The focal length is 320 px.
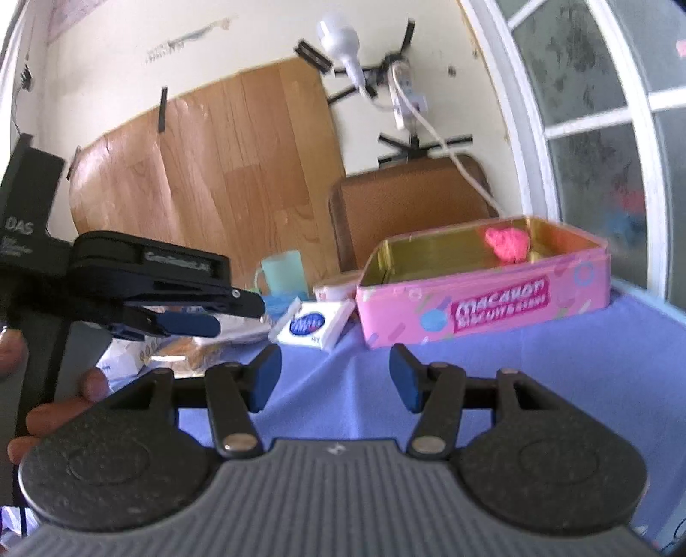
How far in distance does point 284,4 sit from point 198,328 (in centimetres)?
80.6

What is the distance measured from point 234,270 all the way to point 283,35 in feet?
1.951

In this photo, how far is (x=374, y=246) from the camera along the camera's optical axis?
67.4 cm

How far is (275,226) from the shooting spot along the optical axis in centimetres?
70.9

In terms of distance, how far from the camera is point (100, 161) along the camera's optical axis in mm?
667

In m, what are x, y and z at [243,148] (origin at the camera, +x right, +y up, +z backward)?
(-0.204, 0.285, -0.666)

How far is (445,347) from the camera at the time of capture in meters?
0.309

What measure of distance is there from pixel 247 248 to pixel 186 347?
0.356 meters

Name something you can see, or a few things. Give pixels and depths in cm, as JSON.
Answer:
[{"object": "tin", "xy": [485, 299], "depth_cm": 29.7}, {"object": "tissue pack", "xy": [315, 325], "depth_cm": 40.5}]

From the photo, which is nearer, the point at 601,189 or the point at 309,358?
the point at 309,358

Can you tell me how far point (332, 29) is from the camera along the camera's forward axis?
19.67 inches

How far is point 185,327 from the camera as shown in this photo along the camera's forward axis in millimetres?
228

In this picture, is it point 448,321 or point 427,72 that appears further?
point 427,72

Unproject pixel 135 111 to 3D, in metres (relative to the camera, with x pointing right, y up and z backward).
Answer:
(-0.526, 0.434, -0.646)

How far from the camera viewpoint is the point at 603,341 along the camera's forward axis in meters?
0.216

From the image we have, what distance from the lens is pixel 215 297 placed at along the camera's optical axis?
16.7cm

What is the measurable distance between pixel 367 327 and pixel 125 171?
0.743m
